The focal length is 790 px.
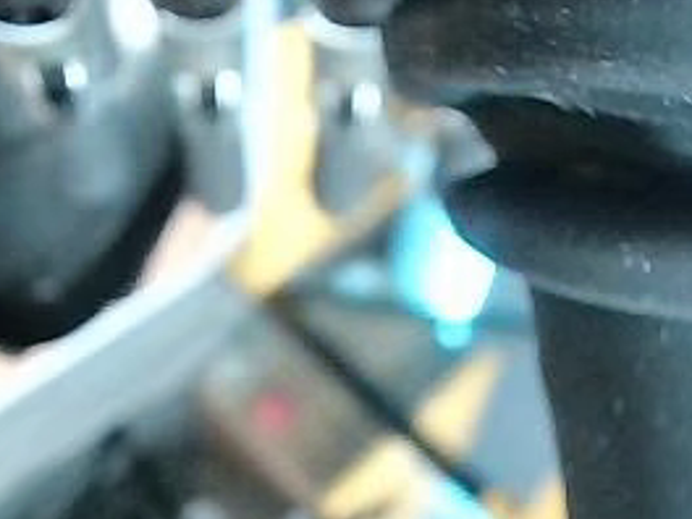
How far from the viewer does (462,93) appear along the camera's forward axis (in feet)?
0.25

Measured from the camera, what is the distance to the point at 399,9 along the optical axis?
79mm

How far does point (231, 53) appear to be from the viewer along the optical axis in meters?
0.16

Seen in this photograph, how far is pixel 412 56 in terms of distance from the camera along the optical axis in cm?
7.6

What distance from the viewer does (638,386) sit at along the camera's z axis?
0.07m
